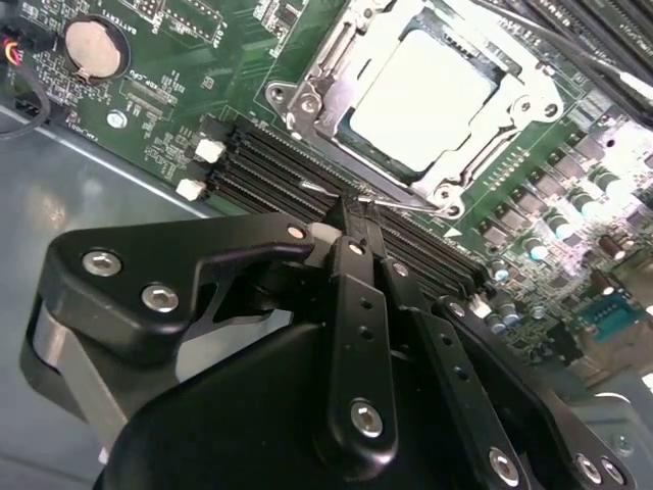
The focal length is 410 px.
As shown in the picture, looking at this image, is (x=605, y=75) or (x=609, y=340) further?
(x=609, y=340)

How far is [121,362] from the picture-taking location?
6.7cm

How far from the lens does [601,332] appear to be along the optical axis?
0.704 ft

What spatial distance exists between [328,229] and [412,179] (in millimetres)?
60

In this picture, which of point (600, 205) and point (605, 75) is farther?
point (600, 205)

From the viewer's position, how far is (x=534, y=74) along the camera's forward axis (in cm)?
15.1

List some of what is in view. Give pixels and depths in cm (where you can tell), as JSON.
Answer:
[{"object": "thin wire-like locking lever", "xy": [393, 204]}, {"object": "cpu cover", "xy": [307, 97], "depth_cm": 15.6}, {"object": "green motherboard", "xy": [195, 97], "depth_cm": 16.3}]

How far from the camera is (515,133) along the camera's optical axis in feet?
0.530

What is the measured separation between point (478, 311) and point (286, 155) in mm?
118

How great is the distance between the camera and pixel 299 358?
3.04 inches

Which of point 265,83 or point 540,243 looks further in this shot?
point 540,243

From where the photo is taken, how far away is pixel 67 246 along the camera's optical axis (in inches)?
2.75

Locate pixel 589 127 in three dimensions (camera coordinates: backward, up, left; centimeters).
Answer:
(-16.3, 4.7, -10.8)

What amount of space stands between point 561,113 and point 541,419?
12.5 centimetres

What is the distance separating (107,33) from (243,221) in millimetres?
101

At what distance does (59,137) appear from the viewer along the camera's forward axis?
0.169 meters

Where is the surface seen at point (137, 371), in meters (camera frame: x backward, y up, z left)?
(-0.068, -0.021, 0.031)

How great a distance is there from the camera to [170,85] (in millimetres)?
161
